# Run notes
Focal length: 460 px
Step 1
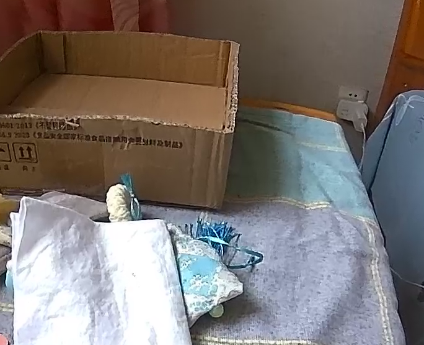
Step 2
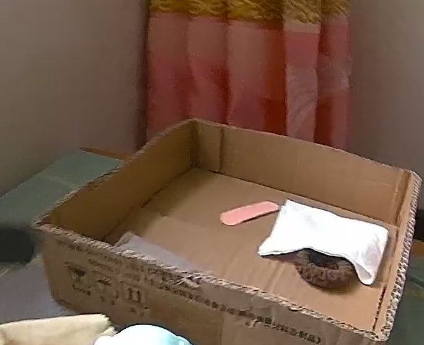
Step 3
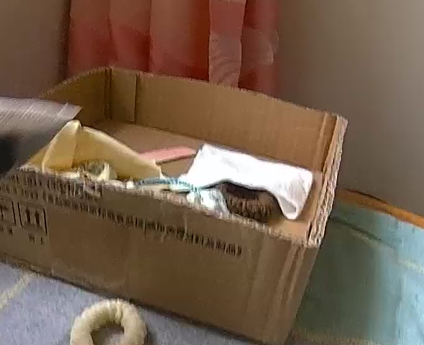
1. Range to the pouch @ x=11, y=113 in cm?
15.4 cm
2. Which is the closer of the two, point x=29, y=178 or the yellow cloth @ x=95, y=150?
Point x=29, y=178
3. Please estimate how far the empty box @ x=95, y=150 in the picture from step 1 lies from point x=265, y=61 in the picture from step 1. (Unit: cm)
98.1 cm
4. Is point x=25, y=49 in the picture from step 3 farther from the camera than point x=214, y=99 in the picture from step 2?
No
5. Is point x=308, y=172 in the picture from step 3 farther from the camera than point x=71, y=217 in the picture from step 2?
Yes
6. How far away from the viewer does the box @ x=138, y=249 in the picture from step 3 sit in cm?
24.9 cm
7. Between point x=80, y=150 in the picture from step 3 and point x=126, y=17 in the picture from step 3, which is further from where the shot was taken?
Point x=126, y=17 in the picture from step 3
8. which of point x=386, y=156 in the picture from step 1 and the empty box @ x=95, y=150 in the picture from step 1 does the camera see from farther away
Point x=386, y=156 in the picture from step 1
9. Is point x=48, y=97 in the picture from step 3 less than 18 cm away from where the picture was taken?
No
